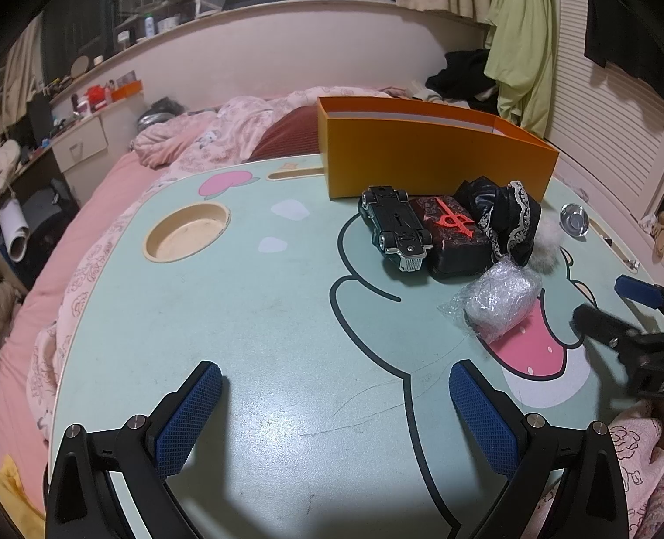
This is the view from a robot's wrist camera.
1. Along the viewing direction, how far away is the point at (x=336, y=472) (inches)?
about 3.2 in
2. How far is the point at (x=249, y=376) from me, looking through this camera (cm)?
about 11.1 cm
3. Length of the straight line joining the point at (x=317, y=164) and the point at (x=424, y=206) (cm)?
about 14.5 cm
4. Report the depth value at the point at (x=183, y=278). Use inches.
about 6.1 in
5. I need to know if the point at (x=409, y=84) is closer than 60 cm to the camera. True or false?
false
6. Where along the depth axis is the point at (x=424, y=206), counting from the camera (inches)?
about 6.2 in
